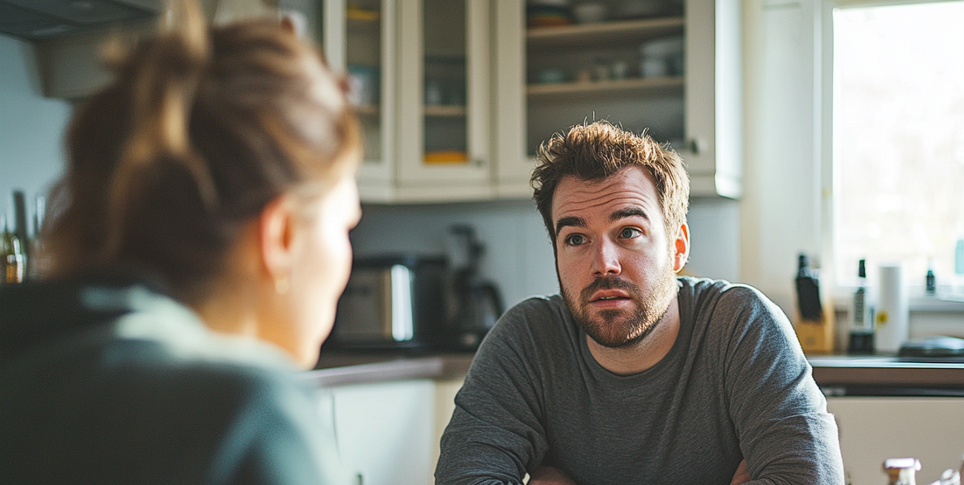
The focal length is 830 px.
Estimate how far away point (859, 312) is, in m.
2.586
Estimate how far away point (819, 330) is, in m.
2.600
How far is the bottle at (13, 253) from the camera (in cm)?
218.2
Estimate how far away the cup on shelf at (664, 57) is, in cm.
264.6
